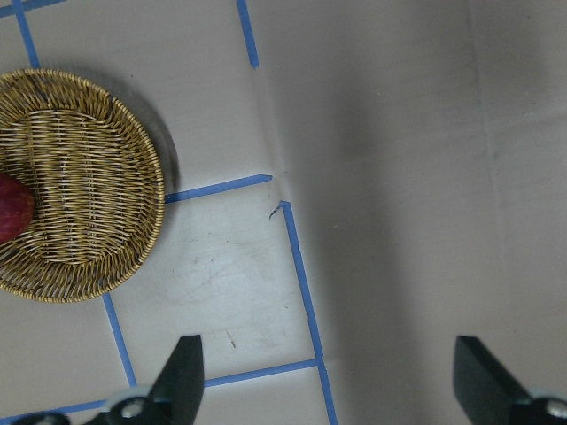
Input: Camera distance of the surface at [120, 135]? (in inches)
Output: Approximately 18.0 inches
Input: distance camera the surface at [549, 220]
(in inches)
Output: Approximately 18.9 inches
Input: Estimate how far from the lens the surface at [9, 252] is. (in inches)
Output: Approximately 18.6 inches
